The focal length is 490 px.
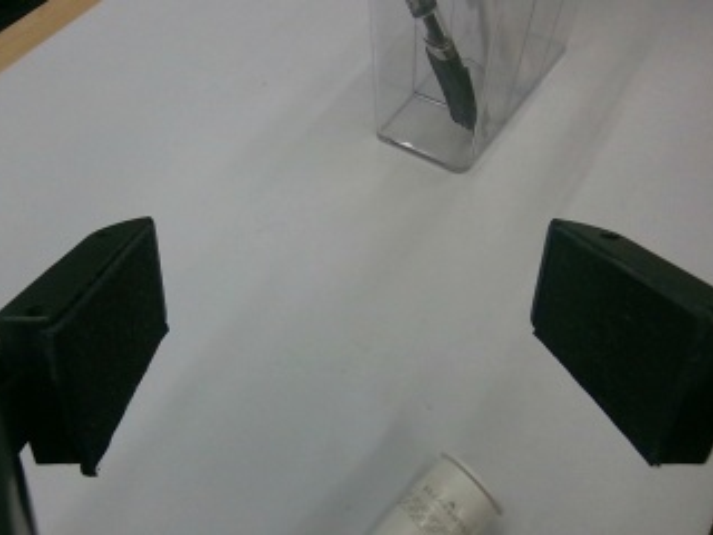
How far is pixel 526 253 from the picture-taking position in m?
0.237

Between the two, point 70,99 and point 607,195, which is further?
point 70,99

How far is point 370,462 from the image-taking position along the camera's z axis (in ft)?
0.629

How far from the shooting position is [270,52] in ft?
1.105

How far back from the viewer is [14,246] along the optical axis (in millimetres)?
262

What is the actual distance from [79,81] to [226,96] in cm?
12.4

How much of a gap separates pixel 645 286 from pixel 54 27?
512 millimetres

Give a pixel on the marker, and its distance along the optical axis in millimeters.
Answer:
[440,509], 160 millimeters

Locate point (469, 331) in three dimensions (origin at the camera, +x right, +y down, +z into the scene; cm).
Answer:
(4.9, 2.8, 21.8)

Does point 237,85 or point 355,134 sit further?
point 237,85

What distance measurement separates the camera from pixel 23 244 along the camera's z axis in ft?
0.862

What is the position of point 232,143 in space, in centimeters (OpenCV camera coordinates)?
(-7.6, -7.6, 29.2)

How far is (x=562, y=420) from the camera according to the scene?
0.196 metres

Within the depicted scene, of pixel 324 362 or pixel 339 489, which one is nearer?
pixel 339 489

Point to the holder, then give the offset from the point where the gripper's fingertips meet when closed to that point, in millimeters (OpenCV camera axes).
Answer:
(464, 90), offset (48, -81, 109)

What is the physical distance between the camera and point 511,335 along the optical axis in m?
0.216

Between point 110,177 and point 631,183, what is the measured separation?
0.290 meters

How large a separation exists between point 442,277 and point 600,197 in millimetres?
91

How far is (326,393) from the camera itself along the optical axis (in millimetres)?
207
